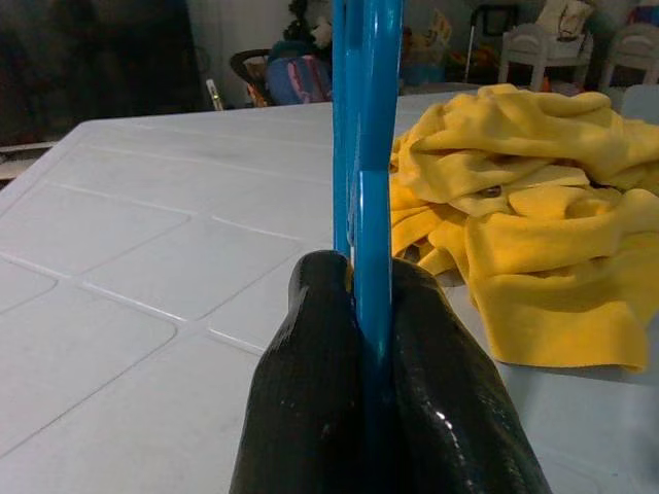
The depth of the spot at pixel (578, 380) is 19.2 cm.
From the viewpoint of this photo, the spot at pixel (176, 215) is 36.5 cm away.
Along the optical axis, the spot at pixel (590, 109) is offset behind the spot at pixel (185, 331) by 4.6 cm.
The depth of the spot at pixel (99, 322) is 24.1 cm.
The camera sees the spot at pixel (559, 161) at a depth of 24.5 cm.
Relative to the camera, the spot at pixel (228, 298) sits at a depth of 25.7 cm.
